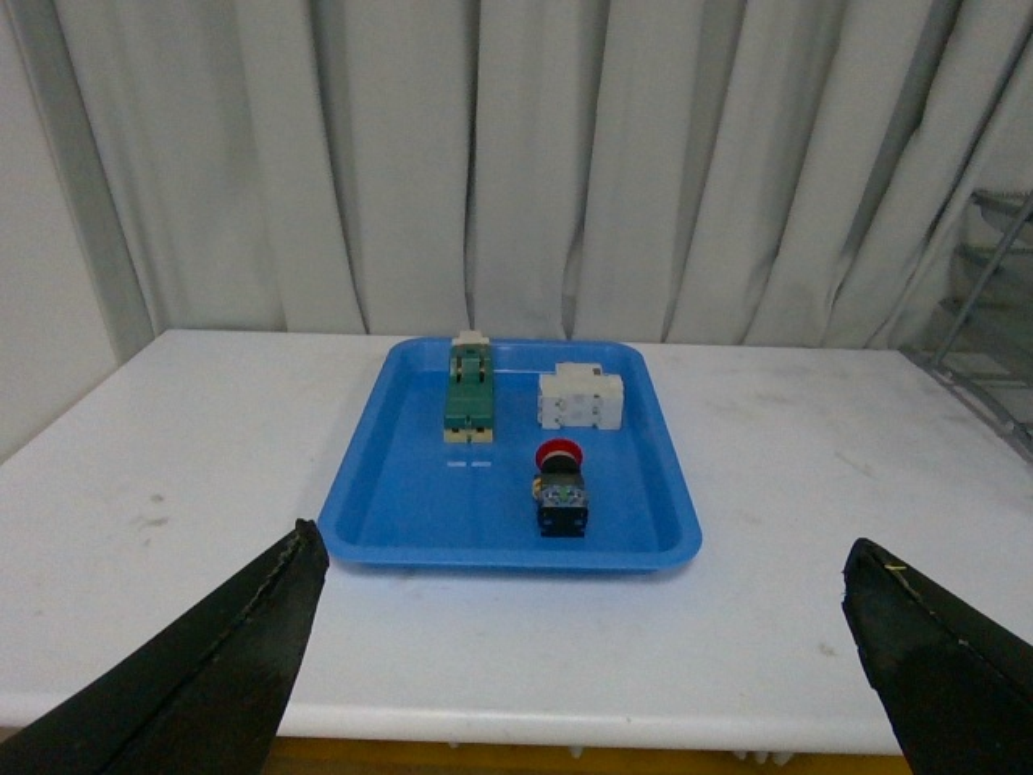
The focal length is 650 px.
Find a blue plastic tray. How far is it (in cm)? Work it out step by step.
Position in the image: (417, 501)
Edges: (348, 450), (675, 458)
Size in the image = sqrt((675 - 348)**2 + (458 - 450)**2) = 327 px
Real size ~ 26.2 cm
Distance = focal length * real size / size in the image = 650 * 26.2 / 327 = 52.1 cm
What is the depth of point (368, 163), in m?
0.631
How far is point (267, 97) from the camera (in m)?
0.591
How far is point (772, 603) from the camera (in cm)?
43.0
